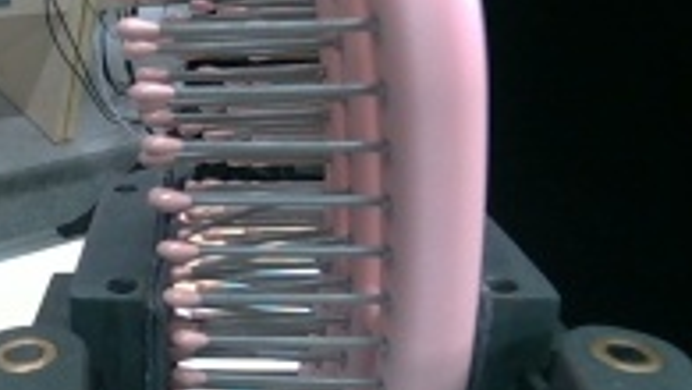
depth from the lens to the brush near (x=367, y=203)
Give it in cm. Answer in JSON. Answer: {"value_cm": 7.7}
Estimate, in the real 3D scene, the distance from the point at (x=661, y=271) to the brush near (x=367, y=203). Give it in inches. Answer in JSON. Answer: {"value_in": 47.0}
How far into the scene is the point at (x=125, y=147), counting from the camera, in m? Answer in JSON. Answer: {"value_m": 1.772}
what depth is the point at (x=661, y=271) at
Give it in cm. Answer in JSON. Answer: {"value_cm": 118.5}
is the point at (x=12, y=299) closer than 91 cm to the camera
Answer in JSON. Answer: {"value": true}
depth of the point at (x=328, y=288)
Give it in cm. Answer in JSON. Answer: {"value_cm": 8.4}
